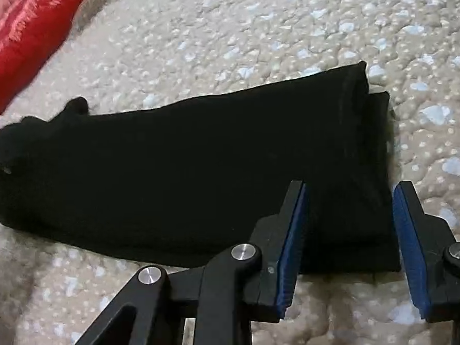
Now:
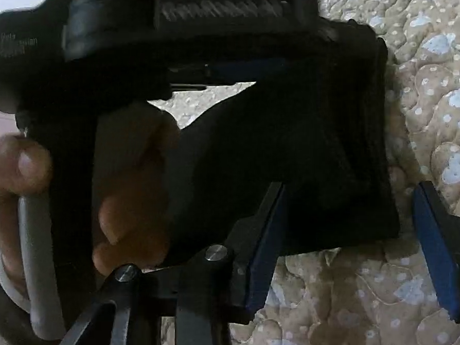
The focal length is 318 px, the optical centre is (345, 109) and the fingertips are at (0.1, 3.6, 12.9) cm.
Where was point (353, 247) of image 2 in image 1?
[349, 273]
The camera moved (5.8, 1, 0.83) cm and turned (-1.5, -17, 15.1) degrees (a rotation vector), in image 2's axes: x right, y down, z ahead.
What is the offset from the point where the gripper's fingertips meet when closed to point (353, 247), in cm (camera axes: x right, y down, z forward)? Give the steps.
Match in image 1: (349, 273)
Lens distortion: significant, but it mostly cancels in the depth
With the camera's turn undone = (349, 273) rotated by (1.5, 17, -15.1) degrees = (490, 254)
Parallax in x = 490 - 353 = 137 px
Pixels from centre = 490 - 345 = 145 px
Depth = (focal length × move right - pixels from centre × move ahead) / parallax = (318 × 5.8 - 145 × 0.83) / 137 = (1844.4 - 120.35) / 137 = 1724.05 / 137 = 12.6 cm
Right of the camera ≈ 0.3 cm
Down from the camera ≈ 5.8 cm
From the fingertips = (right, down, depth) - fingertips = (0.3, 5.8, 12.6) - (0.1, 3.6, 12.9) = (0.2, 2.2, -0.3) cm
Between the fingers? no
